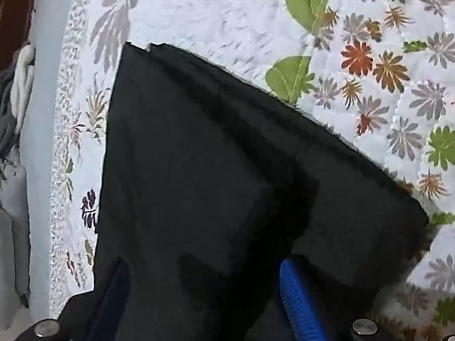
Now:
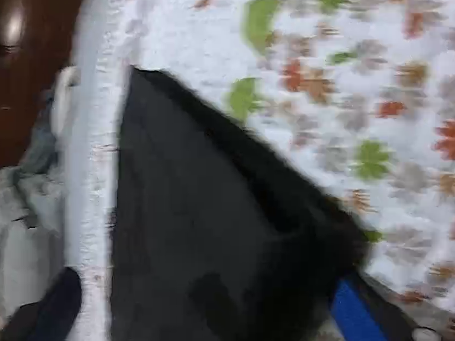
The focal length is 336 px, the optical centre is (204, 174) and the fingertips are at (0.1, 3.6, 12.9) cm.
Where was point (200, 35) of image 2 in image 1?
[220, 8]
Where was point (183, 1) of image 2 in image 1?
out of view
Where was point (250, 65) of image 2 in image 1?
[300, 43]
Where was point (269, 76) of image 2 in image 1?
[327, 56]
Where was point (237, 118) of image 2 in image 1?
[287, 98]
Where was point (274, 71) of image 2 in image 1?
[333, 52]
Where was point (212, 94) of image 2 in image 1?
[249, 71]
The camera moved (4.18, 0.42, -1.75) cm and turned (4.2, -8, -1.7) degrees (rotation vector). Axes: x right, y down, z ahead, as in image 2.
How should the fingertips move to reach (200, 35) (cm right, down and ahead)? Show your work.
Same point in image 1: (220, 8)
Lens distortion: significant, but it mostly cancels in the depth
Without the rotation = (220, 8) rotated by (-4.2, 8, 1.7) degrees = (271, 36)
Parallax in x = 271 - 200 = 71 px
Pixels from centre = 271 - 204 = 67 px
Depth = (focal length × move right - pixels from centre × move ahead) / parallax = (336 × 4.18 - 67 × (-1.75)) / 71 = (1404.48 - (-117.25)) / 71 = 1521.73 / 71 = 21.4 cm
Right of the camera ≈ -0.2 cm
Down from the camera ≈ -9.4 cm
Offset = (right, down, depth) - fingertips = (-0.2, -9.4, 21.4) - (0.1, 3.6, 12.9) = (-0.3, -13.0, 8.5) cm
Between the fingers? no
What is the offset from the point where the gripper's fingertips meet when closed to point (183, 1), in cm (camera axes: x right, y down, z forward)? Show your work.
Same point in image 1: out of view, so can't triangulate
Estimated depth ≈ 25.0 cm
Right of the camera ≈ -1.7 cm
Down from the camera ≈ -14.2 cm
Offset = (right, down, depth) - fingertips = (-1.7, -14.2, 25.0) - (0.1, 3.6, 12.9) = (-1.8, -17.8, 12.1) cm
Between the fingers? no
